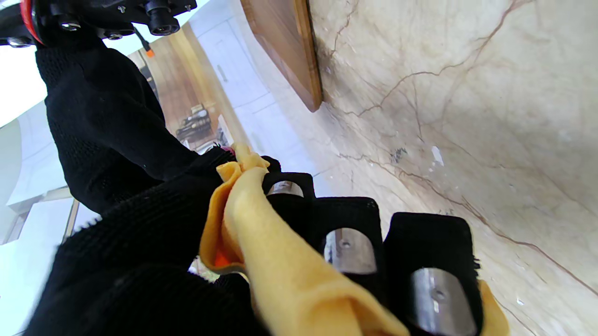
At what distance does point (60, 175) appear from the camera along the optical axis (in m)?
0.802

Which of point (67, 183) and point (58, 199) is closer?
point (67, 183)

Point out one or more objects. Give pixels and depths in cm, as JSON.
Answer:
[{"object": "cloth", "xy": [275, 261], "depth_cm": 6.0}]

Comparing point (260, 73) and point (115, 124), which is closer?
point (115, 124)

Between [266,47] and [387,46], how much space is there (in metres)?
0.345

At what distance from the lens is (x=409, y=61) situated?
139 millimetres

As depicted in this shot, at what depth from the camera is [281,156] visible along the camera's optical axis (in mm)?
676

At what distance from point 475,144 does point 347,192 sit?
1.026 feet

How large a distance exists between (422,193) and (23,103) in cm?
138.7

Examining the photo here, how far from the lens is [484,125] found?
112mm

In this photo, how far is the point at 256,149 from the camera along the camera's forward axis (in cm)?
70.0

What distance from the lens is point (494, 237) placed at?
0.137 metres

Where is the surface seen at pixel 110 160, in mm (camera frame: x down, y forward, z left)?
(-9, 147, 105)

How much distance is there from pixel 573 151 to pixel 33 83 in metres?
1.397

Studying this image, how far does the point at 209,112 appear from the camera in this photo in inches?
31.42

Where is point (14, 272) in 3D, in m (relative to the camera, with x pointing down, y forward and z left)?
(0.228, 0.596, 0.665)

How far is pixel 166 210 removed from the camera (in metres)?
0.070

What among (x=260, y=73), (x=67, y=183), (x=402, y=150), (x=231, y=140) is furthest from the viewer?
(x=260, y=73)
